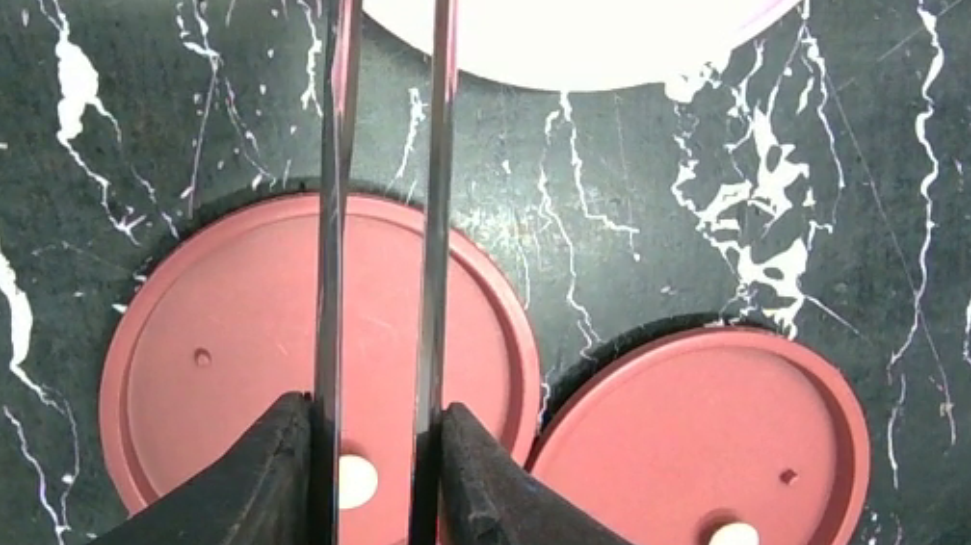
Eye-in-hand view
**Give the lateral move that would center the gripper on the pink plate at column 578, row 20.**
59 mm right.

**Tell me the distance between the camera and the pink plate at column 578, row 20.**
Roughly 245 mm.

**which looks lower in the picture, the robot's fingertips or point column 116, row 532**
Point column 116, row 532.

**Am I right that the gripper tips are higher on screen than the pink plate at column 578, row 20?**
No.

